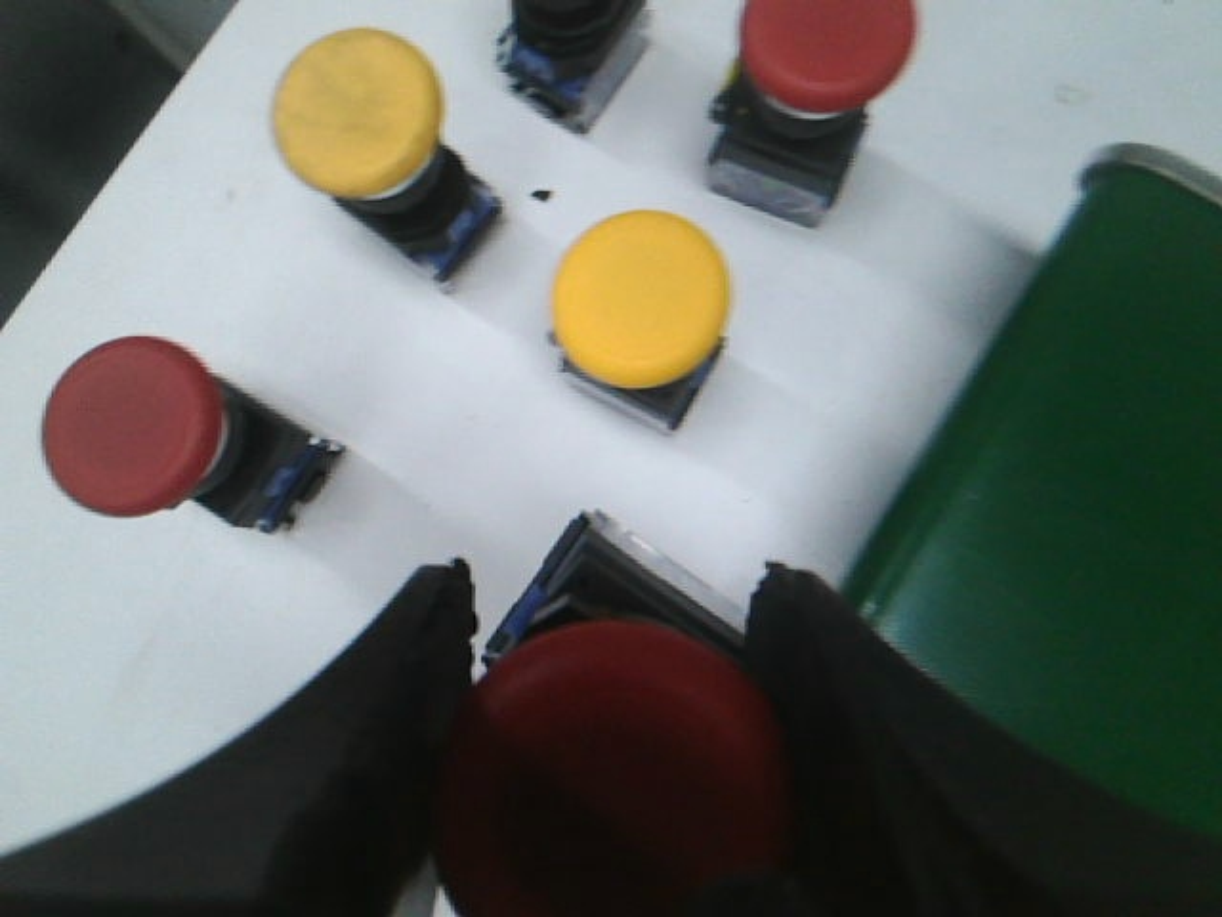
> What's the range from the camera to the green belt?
21.0 cm, roughly.
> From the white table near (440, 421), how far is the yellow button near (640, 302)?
About 8.7 cm.
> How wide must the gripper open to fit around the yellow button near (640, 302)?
Looks like 4.2 cm.
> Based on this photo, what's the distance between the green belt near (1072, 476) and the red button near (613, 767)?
Around 15.2 cm.
